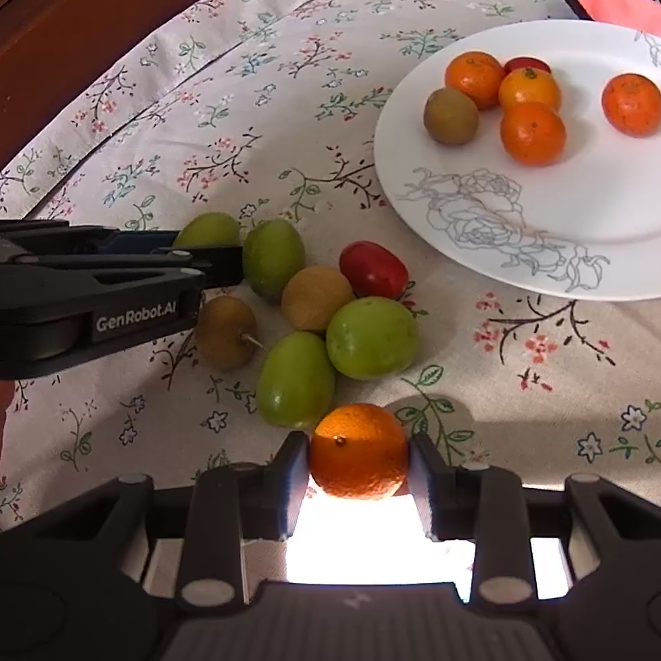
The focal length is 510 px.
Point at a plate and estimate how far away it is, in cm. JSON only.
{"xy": [628, 219], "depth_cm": 18.8}
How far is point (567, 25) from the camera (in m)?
0.25
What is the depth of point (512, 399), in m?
0.17
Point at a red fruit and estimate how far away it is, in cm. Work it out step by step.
Position in the image: (371, 269)
Opposite edges: (340, 267), (407, 272)
Span in pixels = sqrt((407 - 340)**2 + (272 - 267)**2) = 67 px
Actual span ~ 2.7 cm
Distance from the camera = focal length * actual span / span in pixels = 510 * 2.7 / 67 = 20.6 cm
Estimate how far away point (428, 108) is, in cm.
22.3
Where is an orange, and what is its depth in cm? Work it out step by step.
Position in the image: (356, 446)
Opposite edges: (358, 403), (358, 498)
Span in pixels = 498 - 403 = 95 px
Actual span ~ 2.6 cm
Distance from the camera = focal length * actual span / span in pixels = 510 * 2.6 / 95 = 14.0 cm
